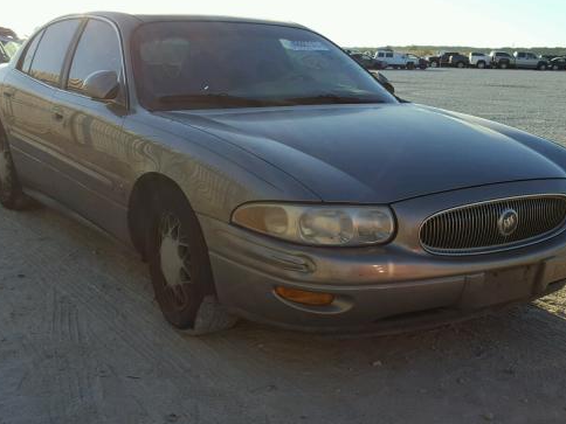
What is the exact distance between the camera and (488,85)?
28857 millimetres

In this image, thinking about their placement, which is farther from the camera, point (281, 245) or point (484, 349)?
point (484, 349)

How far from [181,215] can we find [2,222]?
2.82 metres

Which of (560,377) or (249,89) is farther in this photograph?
(249,89)

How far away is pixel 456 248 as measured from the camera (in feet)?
9.65

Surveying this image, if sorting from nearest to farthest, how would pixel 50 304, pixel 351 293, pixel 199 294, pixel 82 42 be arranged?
1. pixel 351 293
2. pixel 199 294
3. pixel 50 304
4. pixel 82 42

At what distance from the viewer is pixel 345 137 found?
335 cm

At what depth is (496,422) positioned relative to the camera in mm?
2805

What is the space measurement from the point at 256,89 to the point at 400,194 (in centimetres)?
143

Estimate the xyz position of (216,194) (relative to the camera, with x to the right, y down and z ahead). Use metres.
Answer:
(-0.28, -0.07, 3.06)

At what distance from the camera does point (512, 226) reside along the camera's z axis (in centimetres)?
306

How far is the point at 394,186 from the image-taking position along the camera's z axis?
2.90 metres

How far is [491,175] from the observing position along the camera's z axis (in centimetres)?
311

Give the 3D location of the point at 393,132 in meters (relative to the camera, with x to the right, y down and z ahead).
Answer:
(0.54, -0.39, 3.50)

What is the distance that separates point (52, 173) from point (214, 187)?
2066 millimetres

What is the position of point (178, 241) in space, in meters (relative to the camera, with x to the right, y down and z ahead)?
(-0.50, 0.14, 3.44)

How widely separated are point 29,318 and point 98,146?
1004 millimetres

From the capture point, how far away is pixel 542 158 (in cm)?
348

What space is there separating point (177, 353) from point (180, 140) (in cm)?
99

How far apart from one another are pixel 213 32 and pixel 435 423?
2.59 metres

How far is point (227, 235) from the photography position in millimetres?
3007

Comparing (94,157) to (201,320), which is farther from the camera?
(94,157)

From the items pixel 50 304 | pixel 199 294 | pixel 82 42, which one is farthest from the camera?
pixel 82 42
